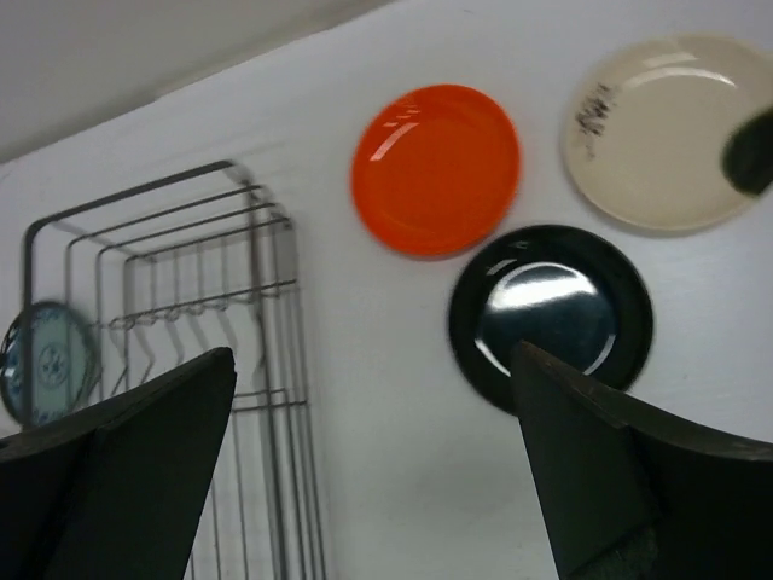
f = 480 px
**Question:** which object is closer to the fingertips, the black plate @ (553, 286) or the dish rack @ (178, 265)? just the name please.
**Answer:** the black plate

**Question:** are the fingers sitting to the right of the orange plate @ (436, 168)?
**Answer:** no

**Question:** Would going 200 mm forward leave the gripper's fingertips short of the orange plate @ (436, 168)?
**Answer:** yes

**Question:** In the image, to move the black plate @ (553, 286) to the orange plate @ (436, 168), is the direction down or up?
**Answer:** up

